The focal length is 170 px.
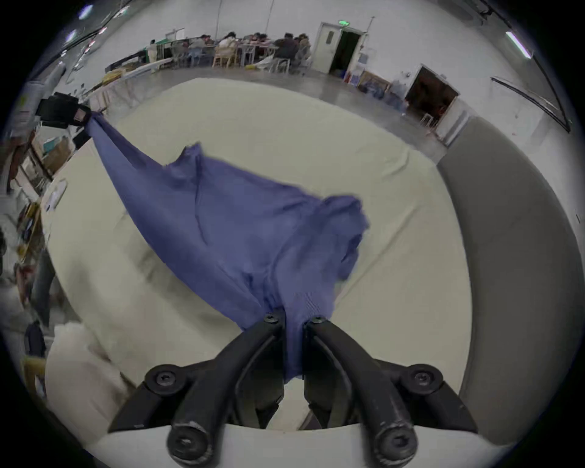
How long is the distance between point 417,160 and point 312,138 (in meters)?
0.651

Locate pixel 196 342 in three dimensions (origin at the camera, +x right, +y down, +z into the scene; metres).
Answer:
(-0.158, 0.180, 0.222)

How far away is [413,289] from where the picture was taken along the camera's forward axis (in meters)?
0.346

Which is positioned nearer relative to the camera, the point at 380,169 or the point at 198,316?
the point at 198,316

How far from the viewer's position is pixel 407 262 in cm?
38.0

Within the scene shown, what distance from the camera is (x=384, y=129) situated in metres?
0.842

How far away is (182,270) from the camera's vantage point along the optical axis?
24.3cm

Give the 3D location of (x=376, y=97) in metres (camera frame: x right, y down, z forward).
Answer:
(2.555, -4.162, 3.756)

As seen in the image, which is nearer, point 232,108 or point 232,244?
point 232,244

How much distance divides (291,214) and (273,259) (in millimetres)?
98

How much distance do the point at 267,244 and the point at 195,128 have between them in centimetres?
53.0

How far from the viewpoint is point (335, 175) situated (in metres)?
0.479

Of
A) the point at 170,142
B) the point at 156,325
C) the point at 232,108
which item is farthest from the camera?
the point at 232,108

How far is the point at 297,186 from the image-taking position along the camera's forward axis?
0.424m

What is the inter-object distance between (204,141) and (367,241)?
553 millimetres

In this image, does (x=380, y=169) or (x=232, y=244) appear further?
(x=380, y=169)

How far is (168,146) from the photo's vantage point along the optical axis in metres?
0.419

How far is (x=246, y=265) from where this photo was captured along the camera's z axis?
27.0cm

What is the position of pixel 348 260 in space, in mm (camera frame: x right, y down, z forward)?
(109, 52, 326)

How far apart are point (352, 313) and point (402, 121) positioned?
5023mm

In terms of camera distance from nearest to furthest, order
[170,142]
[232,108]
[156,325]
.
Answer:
[156,325]
[170,142]
[232,108]

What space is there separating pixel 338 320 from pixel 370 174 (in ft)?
1.541

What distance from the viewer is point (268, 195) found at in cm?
37.9
